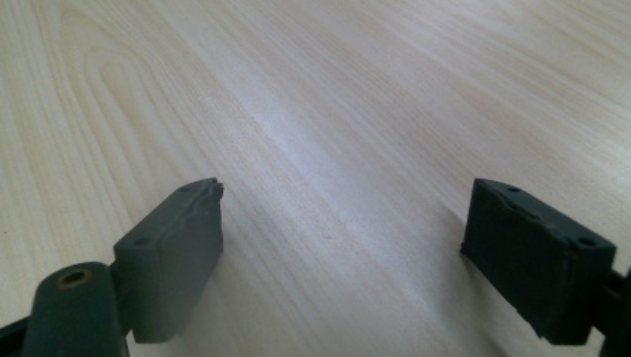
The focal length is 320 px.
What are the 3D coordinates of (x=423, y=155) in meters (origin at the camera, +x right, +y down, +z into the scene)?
(0.040, -0.009, 0.117)

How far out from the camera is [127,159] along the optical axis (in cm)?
11.8

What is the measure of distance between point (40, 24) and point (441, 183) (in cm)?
19.8

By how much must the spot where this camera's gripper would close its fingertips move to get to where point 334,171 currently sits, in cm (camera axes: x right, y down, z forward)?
(-0.2, -1.1, 0.2)

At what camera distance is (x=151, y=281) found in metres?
0.060

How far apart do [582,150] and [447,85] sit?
0.054 m

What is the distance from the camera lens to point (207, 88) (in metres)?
0.134

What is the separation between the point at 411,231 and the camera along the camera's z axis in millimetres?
103

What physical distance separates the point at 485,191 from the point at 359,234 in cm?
4.0

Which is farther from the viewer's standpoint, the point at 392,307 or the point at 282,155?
the point at 282,155

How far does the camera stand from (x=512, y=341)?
8.8 cm

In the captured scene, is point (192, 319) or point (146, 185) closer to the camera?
point (192, 319)

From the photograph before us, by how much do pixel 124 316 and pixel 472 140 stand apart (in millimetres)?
119

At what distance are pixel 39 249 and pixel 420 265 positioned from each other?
0.120 metres

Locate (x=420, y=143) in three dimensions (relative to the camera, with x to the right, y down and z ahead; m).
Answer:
(0.039, -0.013, 0.120)

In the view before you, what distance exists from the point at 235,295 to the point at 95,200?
0.198ft

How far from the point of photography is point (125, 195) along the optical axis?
4.35 inches

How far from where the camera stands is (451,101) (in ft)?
0.424

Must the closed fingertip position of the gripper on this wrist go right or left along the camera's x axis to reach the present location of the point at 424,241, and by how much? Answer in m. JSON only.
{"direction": "right", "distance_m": 0.026}

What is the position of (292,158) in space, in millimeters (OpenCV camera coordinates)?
(-8, -8, 117)

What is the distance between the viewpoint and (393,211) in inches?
4.20

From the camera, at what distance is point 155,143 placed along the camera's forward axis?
121 millimetres

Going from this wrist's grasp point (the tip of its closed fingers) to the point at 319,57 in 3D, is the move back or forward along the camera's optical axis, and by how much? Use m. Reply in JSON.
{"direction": "forward", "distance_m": 0.030}

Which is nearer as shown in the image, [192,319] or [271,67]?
[192,319]

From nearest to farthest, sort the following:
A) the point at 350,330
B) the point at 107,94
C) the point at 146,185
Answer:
the point at 350,330 → the point at 146,185 → the point at 107,94

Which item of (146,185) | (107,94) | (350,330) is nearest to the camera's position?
(350,330)

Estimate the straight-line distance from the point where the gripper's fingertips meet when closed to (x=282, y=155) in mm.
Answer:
27
